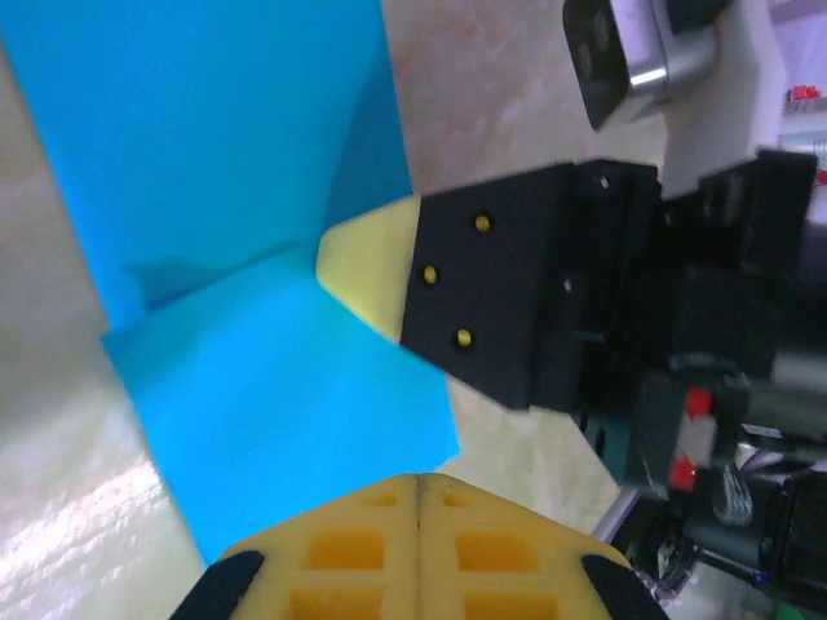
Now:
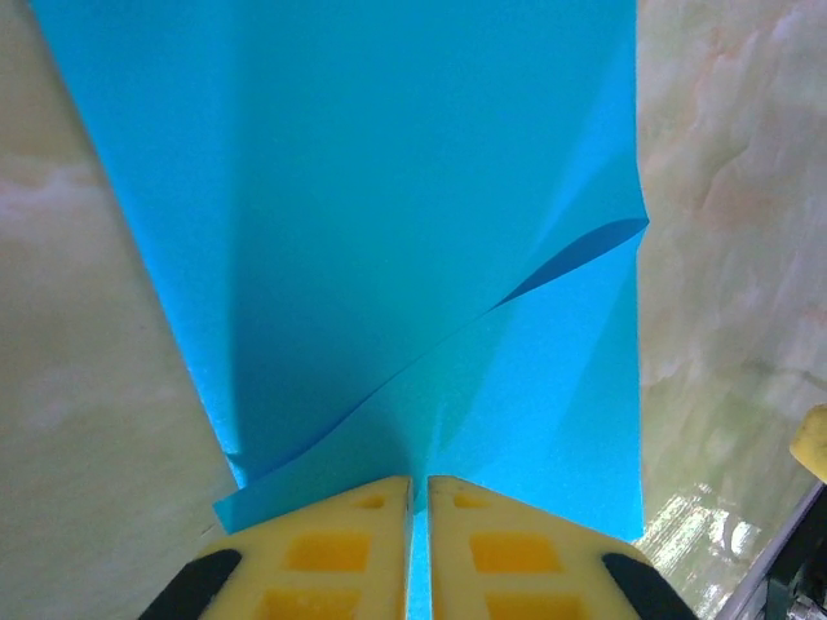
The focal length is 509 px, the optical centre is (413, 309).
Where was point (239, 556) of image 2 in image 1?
on the gripper
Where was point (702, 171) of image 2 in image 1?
hidden
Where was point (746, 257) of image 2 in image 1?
hidden
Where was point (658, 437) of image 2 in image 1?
[456, 405]
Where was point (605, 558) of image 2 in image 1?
on the gripper
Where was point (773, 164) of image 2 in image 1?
hidden
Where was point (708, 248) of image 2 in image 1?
hidden
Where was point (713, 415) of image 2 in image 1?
hidden
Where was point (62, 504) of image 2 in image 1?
out of view
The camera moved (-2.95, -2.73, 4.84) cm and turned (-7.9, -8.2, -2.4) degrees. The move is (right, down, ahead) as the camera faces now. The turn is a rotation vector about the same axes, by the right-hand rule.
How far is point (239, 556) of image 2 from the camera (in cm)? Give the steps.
Same point in image 1: it moves with the camera, so can't triangulate
Depth ≈ 6.3 cm
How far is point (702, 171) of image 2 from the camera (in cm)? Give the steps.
Same point in image 1: hidden, so can't triangulate
Depth ≈ 12.9 cm
